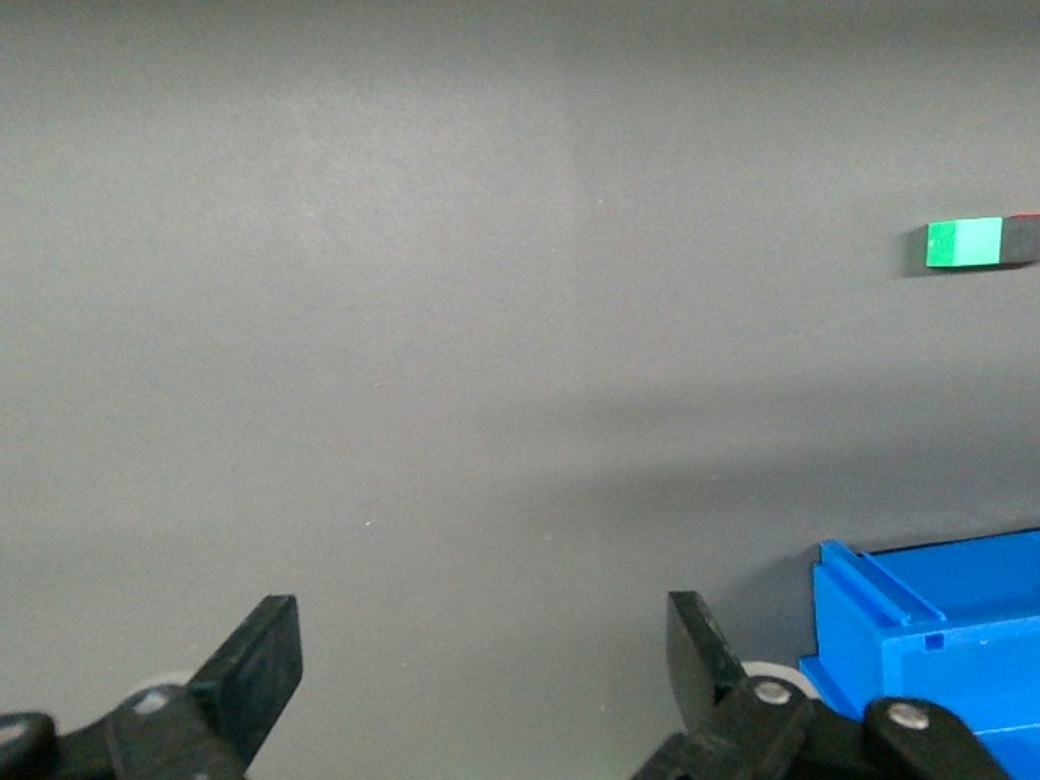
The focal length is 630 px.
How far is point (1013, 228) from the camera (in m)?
0.496
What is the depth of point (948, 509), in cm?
56.7
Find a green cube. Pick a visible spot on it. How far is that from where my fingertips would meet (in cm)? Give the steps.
Where the fingertips would meet: at (485, 635), depth ≈ 16.4 cm
Green cube: at (962, 242), depth ≈ 49.4 cm
Ahead = object depth − fingertip depth = 49.4 − 16.4 = 33.0 cm
Right of the fingertips ≈ 35.7 cm
Down from the fingertips ≈ -18.4 cm
Straight-line distance = √(ahead² + right² + down²) = √(33.0² + 35.7² + (-18.4)²) = 52.0 cm
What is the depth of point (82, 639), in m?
0.582
